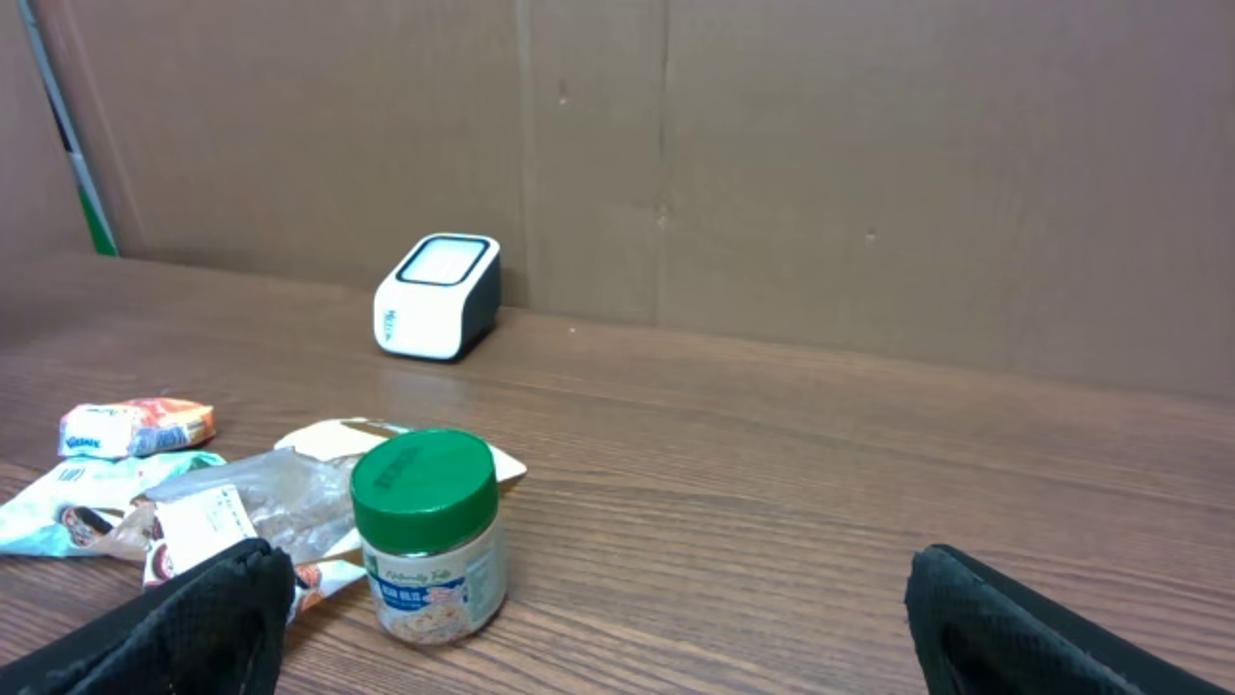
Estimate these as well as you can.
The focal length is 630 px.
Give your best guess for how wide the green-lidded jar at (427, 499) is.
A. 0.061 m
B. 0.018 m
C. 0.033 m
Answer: A.
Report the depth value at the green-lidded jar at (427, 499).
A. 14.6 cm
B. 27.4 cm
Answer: B.
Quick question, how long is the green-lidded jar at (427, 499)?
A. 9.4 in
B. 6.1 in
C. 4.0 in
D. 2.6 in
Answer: C.
